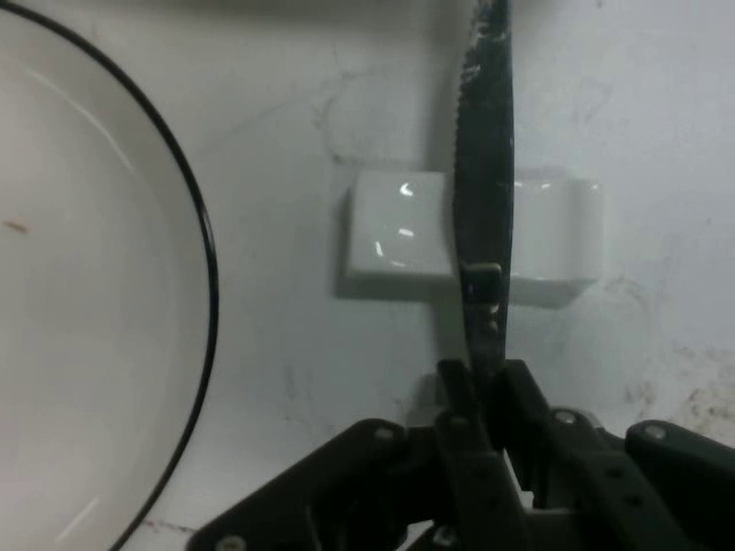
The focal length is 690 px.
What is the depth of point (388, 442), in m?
0.13
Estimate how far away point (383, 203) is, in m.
0.20
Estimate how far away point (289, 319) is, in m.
0.21
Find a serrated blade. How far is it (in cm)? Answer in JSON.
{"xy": [484, 154], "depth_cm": 18.2}
